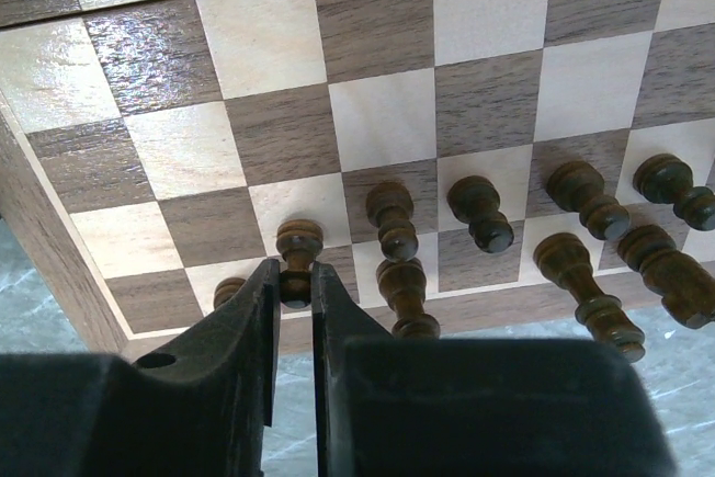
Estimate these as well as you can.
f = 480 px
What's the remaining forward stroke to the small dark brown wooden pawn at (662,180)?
Still 0.9 in.

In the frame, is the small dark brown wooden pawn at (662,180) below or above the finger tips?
In the frame, the small dark brown wooden pawn at (662,180) is above the finger tips.

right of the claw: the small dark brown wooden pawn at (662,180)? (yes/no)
Yes

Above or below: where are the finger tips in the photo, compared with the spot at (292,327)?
The finger tips appear above the spot at (292,327) in the photo.

